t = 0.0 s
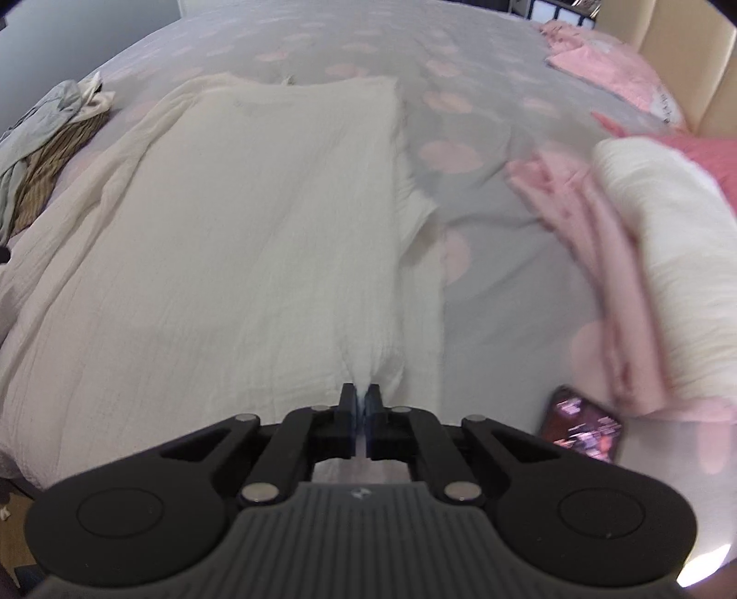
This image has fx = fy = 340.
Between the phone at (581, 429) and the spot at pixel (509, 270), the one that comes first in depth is the phone at (581, 429).
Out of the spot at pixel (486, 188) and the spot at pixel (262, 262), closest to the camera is the spot at pixel (262, 262).
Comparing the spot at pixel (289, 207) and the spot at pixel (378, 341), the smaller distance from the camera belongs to the spot at pixel (378, 341).
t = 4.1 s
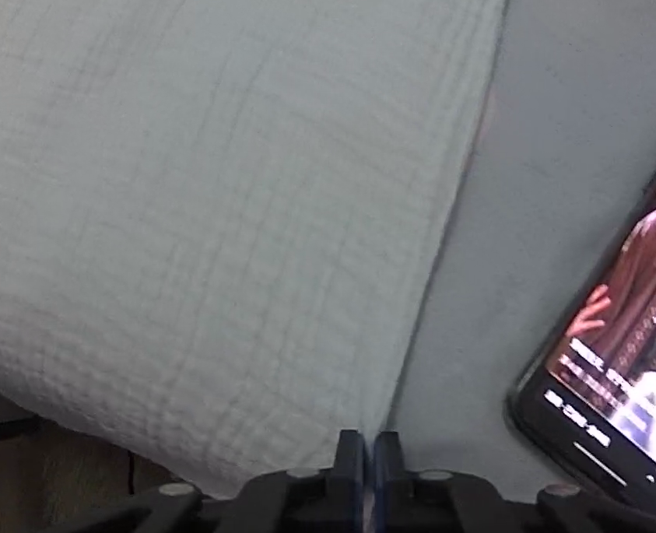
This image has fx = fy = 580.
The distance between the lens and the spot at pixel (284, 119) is 194 millimeters.
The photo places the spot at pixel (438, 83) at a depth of 195 millimeters.
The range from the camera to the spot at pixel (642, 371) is 161 millimeters.
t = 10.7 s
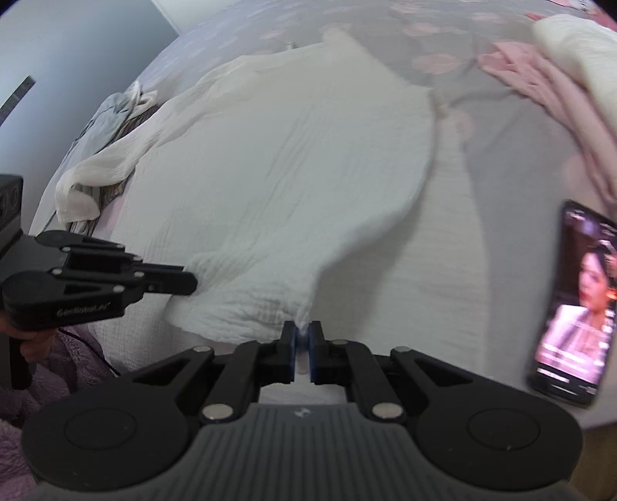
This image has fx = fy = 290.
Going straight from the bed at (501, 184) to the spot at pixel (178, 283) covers 285 millimeters.
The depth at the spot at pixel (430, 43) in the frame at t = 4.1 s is 199 millimeters.
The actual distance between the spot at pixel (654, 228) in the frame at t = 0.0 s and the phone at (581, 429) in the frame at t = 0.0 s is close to 158 millimeters.
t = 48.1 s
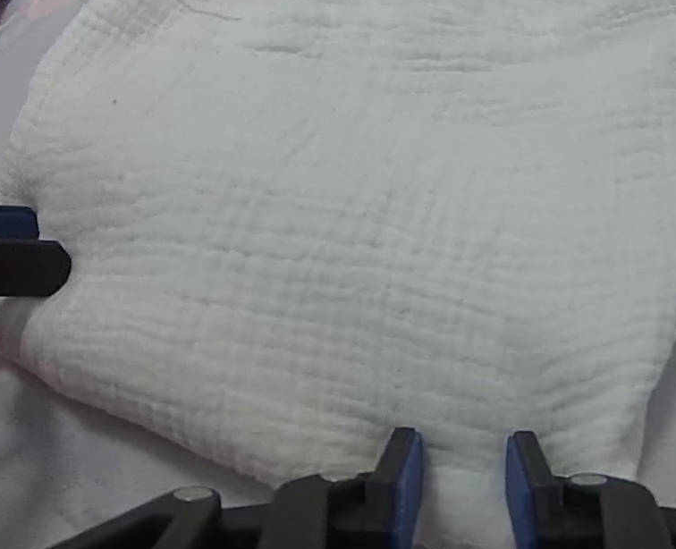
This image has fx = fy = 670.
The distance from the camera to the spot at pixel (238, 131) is 214 millimeters.
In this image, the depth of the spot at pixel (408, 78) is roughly 223 millimeters.
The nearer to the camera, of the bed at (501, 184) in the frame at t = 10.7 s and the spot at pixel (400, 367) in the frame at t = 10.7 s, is the spot at pixel (400, 367) in the frame at t = 10.7 s.
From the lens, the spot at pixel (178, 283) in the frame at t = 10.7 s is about 215 millimeters away.
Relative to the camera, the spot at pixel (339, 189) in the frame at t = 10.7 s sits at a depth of 256 millimeters.
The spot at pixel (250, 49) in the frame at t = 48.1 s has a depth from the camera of 247 millimeters.
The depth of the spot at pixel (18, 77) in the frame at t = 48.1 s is 358 millimeters.
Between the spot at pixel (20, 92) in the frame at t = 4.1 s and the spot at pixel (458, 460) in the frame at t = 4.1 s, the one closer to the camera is the spot at pixel (458, 460) in the frame at t = 4.1 s.
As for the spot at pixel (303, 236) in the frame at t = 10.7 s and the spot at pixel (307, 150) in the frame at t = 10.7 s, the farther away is the spot at pixel (307, 150) in the frame at t = 10.7 s.
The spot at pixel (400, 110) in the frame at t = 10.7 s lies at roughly 266 millimeters from the camera.
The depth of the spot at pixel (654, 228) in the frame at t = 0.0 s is 182 millimeters.
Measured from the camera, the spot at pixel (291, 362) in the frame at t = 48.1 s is 160 millimeters away.
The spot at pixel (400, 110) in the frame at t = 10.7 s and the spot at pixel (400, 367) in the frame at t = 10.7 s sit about 278 millimeters from each other.
